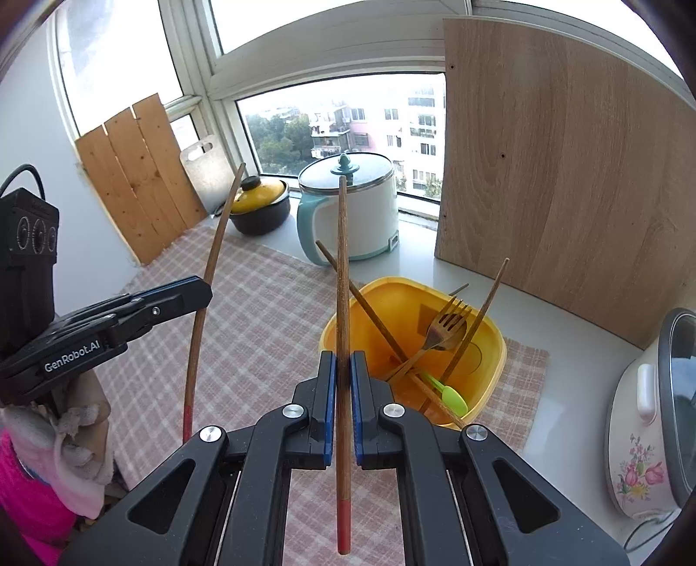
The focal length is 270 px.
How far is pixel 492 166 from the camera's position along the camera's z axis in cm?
30.7

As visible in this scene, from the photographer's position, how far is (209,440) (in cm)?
6.1

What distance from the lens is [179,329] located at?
17.50 inches

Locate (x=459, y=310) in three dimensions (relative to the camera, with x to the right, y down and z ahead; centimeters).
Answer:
(10.3, 1.9, 22.3)

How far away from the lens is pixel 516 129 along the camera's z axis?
25.0 cm

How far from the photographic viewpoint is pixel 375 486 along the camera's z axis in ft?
0.778

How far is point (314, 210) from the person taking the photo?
389 millimetres

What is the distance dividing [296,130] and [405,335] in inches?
23.97

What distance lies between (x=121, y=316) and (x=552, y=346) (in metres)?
0.473

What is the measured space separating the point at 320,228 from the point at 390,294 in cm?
20.3

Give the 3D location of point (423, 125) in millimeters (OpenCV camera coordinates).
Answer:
(156, -321, 437)

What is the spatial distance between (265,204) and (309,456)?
564 mm

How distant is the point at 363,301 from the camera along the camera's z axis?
23.1cm

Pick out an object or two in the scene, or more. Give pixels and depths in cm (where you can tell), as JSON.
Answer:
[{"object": "green plastic spoon", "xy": [453, 398]}, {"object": "fork", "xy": [447, 324], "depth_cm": 23.9}]

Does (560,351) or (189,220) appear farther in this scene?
(189,220)

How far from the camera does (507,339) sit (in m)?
0.325

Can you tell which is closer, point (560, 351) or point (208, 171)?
point (560, 351)

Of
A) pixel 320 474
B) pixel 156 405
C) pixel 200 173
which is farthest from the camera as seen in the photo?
pixel 200 173
